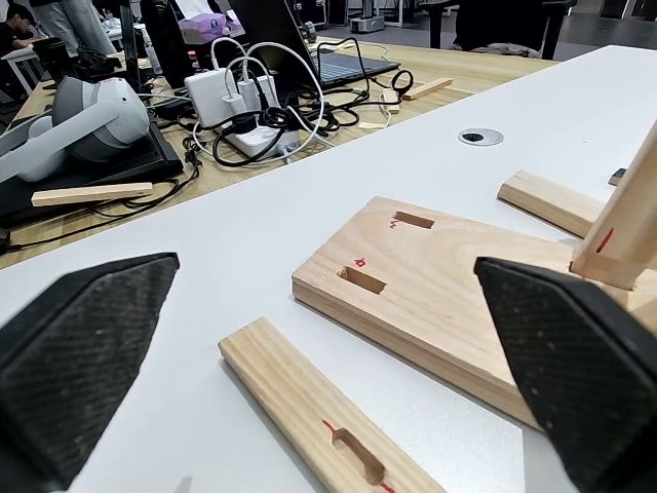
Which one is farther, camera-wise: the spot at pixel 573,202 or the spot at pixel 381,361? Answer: The spot at pixel 573,202 is deeper.
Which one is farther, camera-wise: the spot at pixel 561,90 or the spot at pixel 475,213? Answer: The spot at pixel 561,90 is deeper.
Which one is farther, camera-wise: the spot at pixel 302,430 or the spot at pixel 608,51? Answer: The spot at pixel 608,51 is deeper.
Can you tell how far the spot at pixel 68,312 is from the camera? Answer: About 5.6 cm from the camera.
